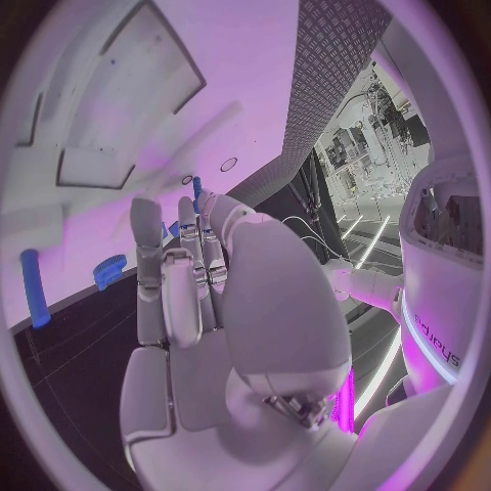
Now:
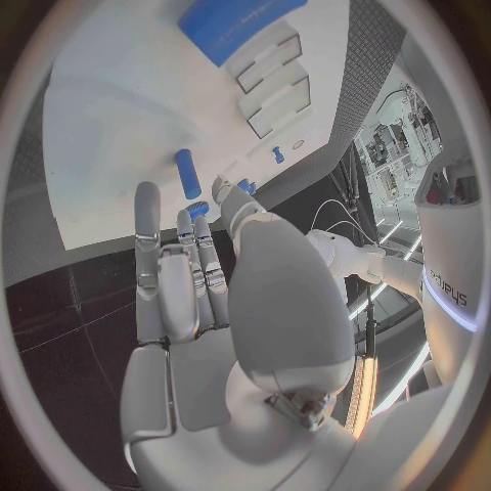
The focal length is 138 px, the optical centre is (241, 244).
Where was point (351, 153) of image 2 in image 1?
[311, 160]
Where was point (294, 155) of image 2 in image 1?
[230, 178]
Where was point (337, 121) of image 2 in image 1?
[292, 123]
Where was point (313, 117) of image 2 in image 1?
[246, 117]
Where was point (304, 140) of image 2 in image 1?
[240, 157]
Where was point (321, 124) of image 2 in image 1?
[266, 129]
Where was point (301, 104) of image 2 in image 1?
[180, 92]
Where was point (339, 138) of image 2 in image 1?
[296, 147]
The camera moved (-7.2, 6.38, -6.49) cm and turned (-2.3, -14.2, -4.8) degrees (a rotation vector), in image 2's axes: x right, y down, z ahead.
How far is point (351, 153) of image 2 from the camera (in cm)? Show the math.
Match in image 1: (311, 160)
Lens distortion: too large to triangulate
Depth by eye ≈ 49.2 cm
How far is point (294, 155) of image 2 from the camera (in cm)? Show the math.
Match in image 1: (230, 178)
Lens distortion: too large to triangulate
Depth by eye ≈ 25.4 cm
